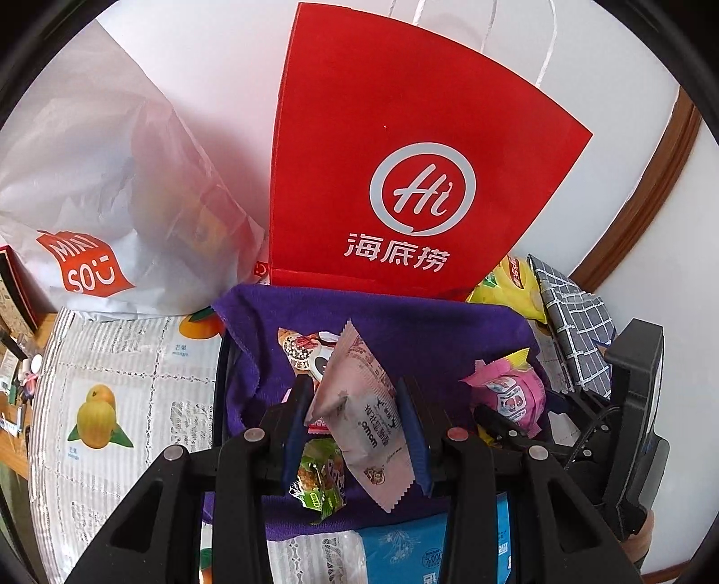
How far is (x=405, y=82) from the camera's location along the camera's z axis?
0.118 metres

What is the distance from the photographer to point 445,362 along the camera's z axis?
0.937 feet

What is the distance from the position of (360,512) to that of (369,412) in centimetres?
12.1

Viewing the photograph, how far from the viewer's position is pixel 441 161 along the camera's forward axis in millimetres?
166

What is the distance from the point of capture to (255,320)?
24.4 cm

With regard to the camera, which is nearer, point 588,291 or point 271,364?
point 271,364

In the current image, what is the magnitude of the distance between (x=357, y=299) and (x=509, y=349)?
0.193 metres

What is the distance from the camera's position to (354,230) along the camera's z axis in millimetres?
217

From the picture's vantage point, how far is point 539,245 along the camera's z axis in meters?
0.416

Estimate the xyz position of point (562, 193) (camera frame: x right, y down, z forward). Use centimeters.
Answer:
(33.9, -19.4, 32.4)

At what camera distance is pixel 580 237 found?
1.360 ft

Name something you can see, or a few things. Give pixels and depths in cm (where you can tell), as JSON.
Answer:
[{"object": "pale pink snack packet", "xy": [360, 409], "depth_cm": 10.7}, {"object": "blue pack", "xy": [405, 553]}, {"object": "purple cloth", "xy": [405, 333], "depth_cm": 29.4}, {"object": "fruit-print tablecloth", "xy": [113, 404]}, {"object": "white plastic bag", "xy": [99, 202]}]

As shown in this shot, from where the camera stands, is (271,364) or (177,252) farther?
(271,364)

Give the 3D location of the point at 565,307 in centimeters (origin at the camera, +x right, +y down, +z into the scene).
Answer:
(32.5, -0.7, 33.6)

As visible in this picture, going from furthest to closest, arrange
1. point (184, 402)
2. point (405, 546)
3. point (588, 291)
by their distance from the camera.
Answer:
point (588, 291) > point (184, 402) > point (405, 546)

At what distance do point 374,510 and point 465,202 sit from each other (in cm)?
25.0

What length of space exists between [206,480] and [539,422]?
30.8cm

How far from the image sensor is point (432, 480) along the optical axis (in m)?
0.062
